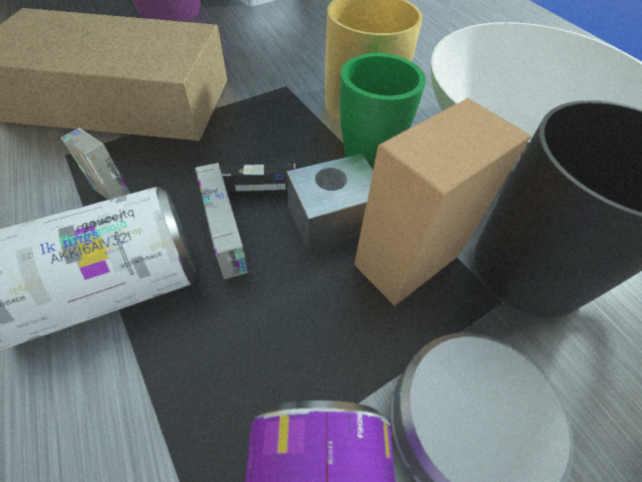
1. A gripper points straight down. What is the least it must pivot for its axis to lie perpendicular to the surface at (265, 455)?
45°
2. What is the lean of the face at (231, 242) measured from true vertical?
89°
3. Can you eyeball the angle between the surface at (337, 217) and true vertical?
0°
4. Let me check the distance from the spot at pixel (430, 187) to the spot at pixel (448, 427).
11.5 centimetres
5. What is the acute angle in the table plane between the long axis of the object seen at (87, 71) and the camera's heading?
87°
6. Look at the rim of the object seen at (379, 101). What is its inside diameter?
5.4 centimetres
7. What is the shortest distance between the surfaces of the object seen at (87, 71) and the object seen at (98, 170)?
6.0 centimetres
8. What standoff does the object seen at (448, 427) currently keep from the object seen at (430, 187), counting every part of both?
3.8 centimetres
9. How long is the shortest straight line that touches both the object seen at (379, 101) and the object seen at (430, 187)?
5.0 centimetres
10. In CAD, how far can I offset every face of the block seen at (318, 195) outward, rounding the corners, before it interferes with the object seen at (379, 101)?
1.3 centimetres
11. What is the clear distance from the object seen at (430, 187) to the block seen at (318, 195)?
1.2 centimetres
